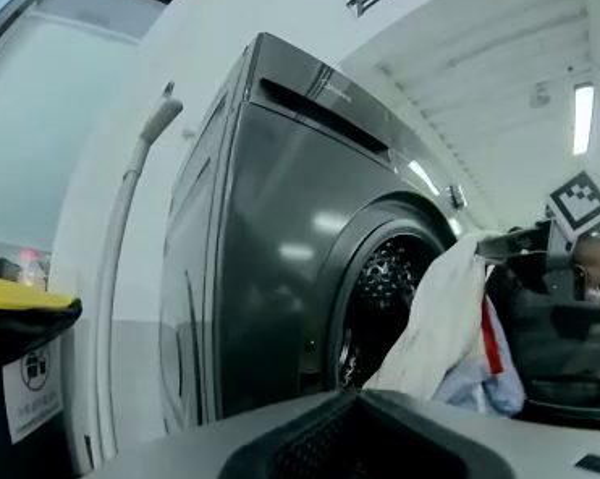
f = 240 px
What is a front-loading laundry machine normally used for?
It is used for washing or drying clothes and other fabrics.
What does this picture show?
A gripper holds some fabric beside the open round door of a dark grey front-loading laundry machine in a white-walled room.
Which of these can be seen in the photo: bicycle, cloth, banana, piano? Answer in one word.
Cloth
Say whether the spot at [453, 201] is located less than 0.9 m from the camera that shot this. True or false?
true
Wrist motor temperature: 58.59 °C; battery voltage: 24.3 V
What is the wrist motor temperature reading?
58.59 °C
